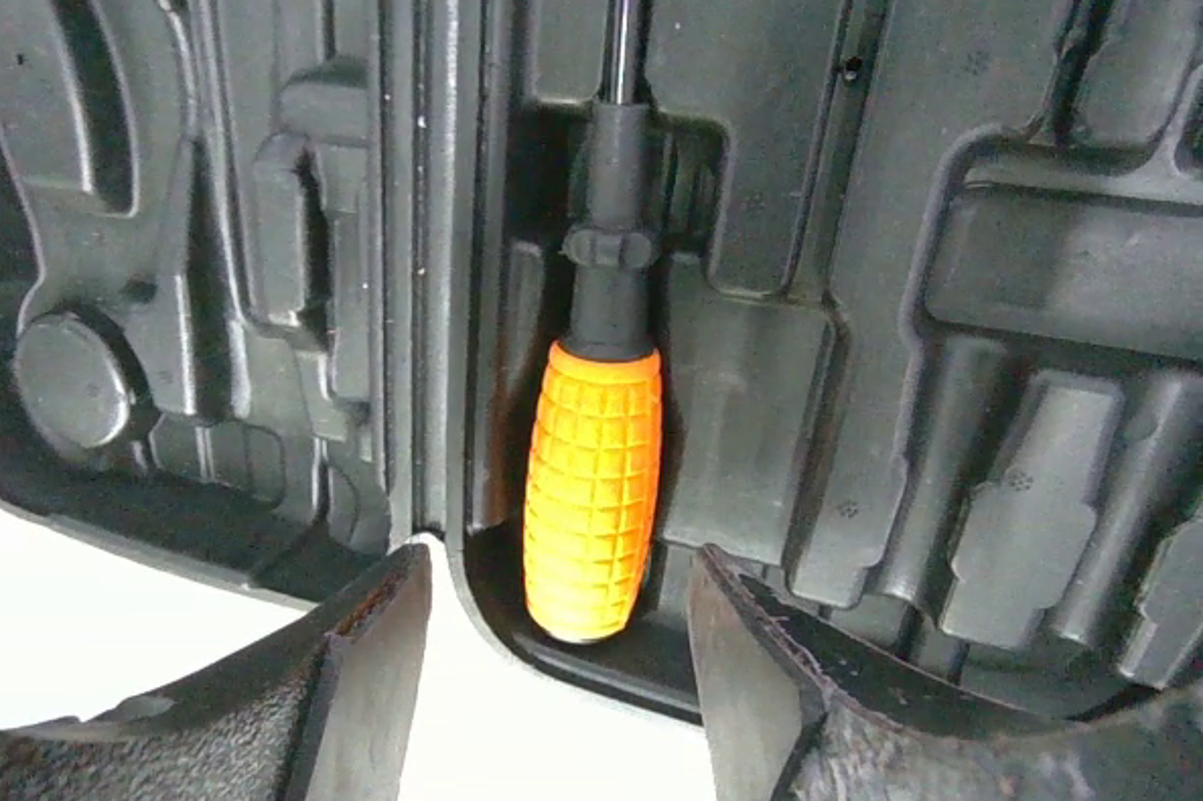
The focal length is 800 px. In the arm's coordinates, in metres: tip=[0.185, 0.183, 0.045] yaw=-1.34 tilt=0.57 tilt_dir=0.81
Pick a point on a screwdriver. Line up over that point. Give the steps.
Screwdriver: at (597, 437)
Where the gripper would land: (571, 540)
Gap right in the picture ≈ 0.004 m
Gap up in the picture ≈ 0.023 m
Picture right, in the arm's axes = (cos(yaw), sin(yaw)) = (cos(-1.34), sin(-1.34)) = (0.229, -0.973)
Picture up, in the arm's axes = (-sin(yaw), cos(yaw)) = (0.973, 0.229)
Move = gap right × picture right + gap up × picture up = 0.004 × (0.229, -0.973) + 0.023 × (0.973, 0.229) = (0.023, 0.001) m
Goal = tip + move = (0.185, 0.183) + (0.023, 0.001) = (0.208, 0.184) m
Distance to move = √(0.023² + 0.001²) = 0.023 m
Already lined up (within 0.02 m)? 0.023 ≥ 0.02, so no
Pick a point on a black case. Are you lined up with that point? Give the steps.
Black case: at (240, 274)
Where the gripper would land: (571, 540)
Gap right in the picture ≈ -0.089 m
Gap up in the picture ≈ 0.044 m
Picture right, in the arm's axes = (cos(yaw), sin(yaw)) = (cos(-1.34), sin(-1.34)) = (0.229, -0.973)
Picture up, in the arm's axes = (-sin(yaw), cos(yaw)) = (0.973, 0.229)
Move = gap right × picture right + gap up × picture up = -0.089 × (0.229, -0.973) + 0.044 × (0.973, 0.229) = (0.022, 0.097) m
Goal = tip + move = (0.185, 0.183) + (0.022, 0.097) = (0.207, 0.280) m
Distance to move = √(0.022² + 0.097²) = 0.099 m
Lined up (within 0.02 m)? 0.099 ≥ 0.02, so no
